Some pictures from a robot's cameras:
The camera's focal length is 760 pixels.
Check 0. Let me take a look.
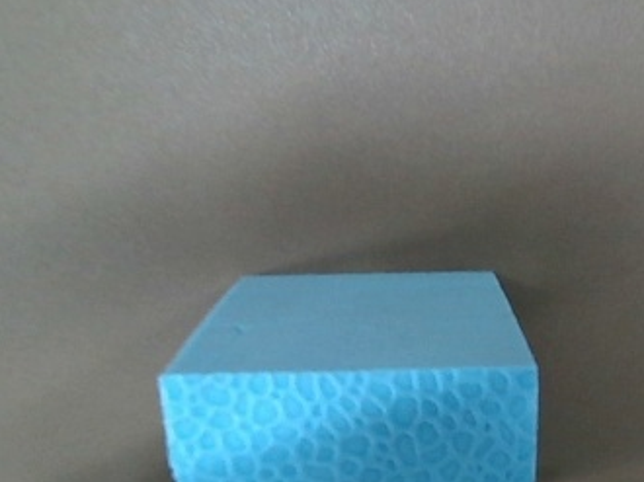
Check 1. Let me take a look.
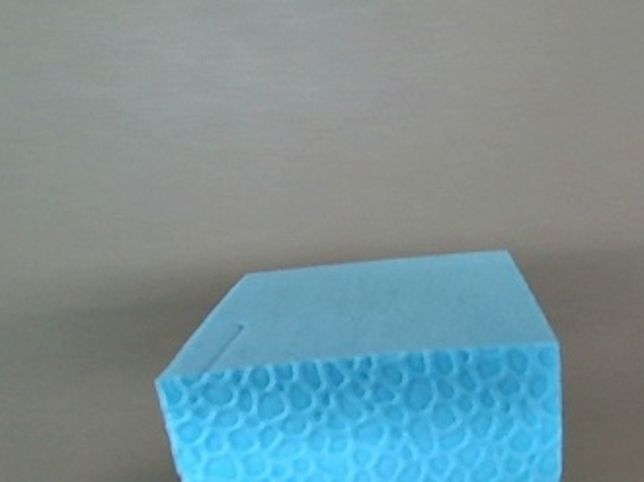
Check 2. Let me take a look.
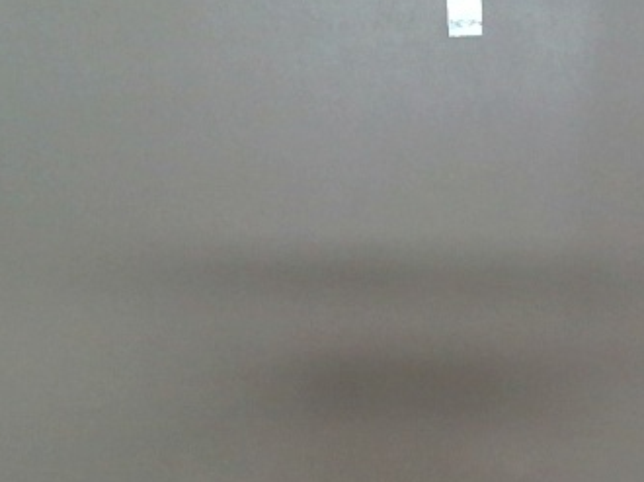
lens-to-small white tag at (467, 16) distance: 521 millimeters
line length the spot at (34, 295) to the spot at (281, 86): 244 millimeters
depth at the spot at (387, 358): 572 millimeters
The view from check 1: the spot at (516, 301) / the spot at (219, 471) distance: 61 millimeters
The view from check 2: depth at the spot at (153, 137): 568 millimeters
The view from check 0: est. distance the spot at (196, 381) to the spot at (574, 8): 105 millimeters
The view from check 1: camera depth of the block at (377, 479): 117 millimeters
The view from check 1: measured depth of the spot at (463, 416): 115 millimeters
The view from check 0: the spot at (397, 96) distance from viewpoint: 159 millimeters
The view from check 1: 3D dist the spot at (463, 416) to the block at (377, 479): 17 millimeters
